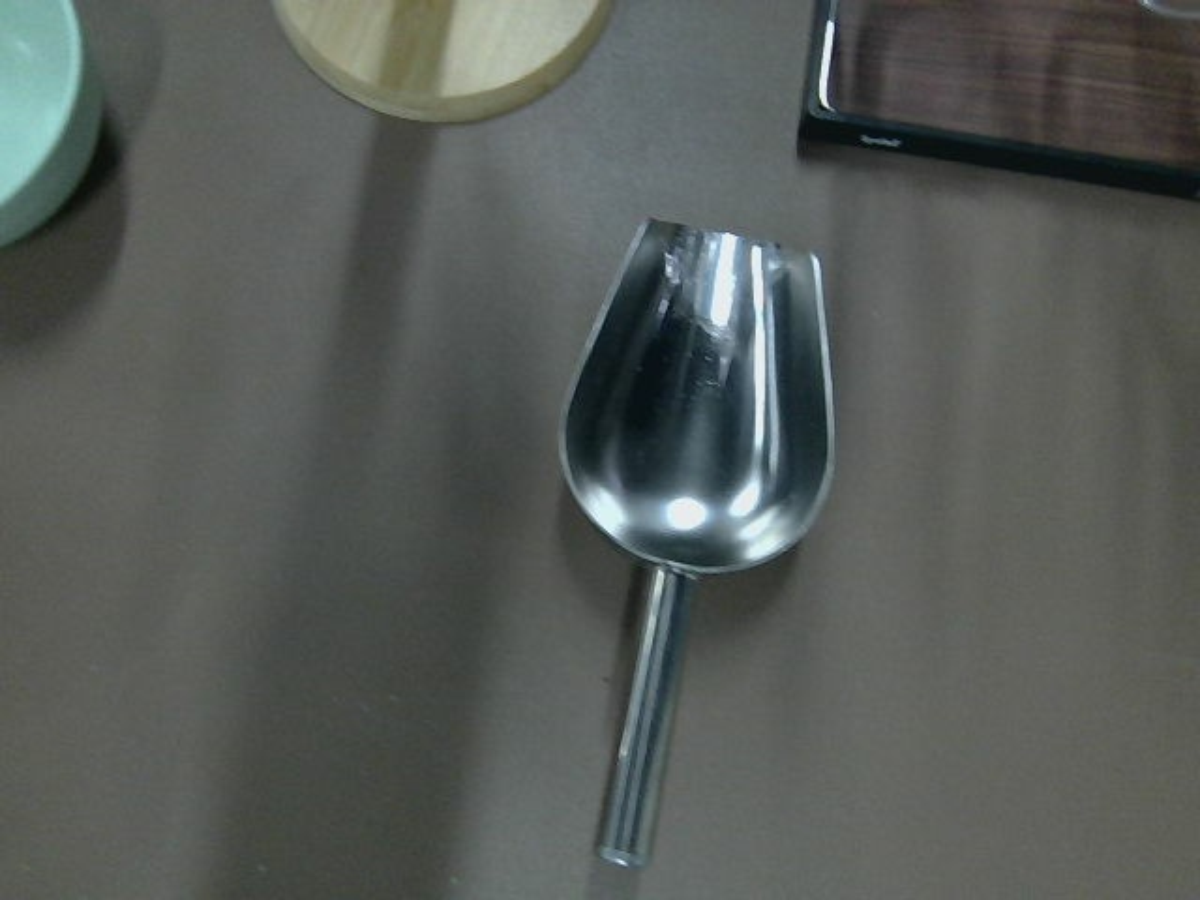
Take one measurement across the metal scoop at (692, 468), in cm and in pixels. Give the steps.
True span ~ 22.8 cm
Opposite edges: (598, 848), (750, 240)
Apparent span = sqrt((750 - 598)**2 + (848 - 240)**2) = 627 px
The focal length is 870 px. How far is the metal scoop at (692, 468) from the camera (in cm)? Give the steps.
Distance = focal length * true span / apparent span = 870 * 22.8 / 627 = 31.6 cm
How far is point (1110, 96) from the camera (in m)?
0.376
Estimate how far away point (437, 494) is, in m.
0.341
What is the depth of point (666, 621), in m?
0.291
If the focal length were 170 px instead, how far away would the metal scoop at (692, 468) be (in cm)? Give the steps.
Distance = focal length * true span / apparent span = 170 * 22.8 / 627 = 6.2 cm
